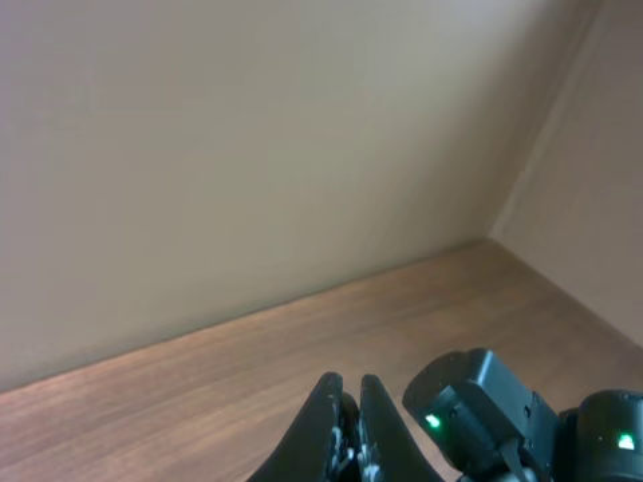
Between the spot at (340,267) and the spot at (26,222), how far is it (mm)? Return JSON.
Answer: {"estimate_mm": 484}
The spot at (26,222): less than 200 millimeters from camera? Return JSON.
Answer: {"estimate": false}
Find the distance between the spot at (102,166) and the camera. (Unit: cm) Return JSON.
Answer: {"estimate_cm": 46.5}
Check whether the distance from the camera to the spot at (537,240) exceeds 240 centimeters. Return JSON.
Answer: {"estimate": false}
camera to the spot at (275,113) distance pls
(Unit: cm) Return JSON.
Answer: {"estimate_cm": 53.7}
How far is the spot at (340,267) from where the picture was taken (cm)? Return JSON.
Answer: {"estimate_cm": 80.2}
